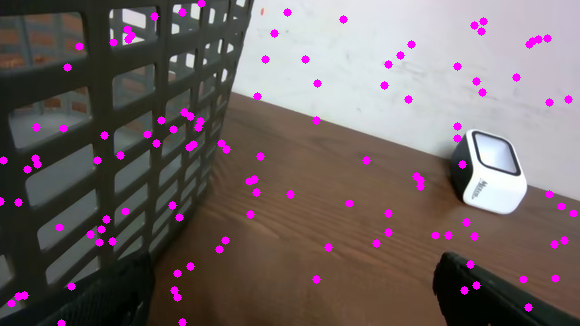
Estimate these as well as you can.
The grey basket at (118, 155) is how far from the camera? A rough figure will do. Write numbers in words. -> Thirteen centimetres.
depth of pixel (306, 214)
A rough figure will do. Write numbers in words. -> Thirty-seven centimetres.
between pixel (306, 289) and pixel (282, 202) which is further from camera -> Pixel (282, 202).
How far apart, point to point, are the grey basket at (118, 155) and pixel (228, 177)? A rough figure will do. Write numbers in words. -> Twenty-six centimetres.
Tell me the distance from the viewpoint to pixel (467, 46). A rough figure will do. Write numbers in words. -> Fifty centimetres.
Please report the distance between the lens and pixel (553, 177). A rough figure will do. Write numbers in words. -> Fifty-seven centimetres.
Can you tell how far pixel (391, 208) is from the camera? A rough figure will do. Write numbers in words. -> Forty-two centimetres.
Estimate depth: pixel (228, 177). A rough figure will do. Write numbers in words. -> Thirty-nine centimetres.
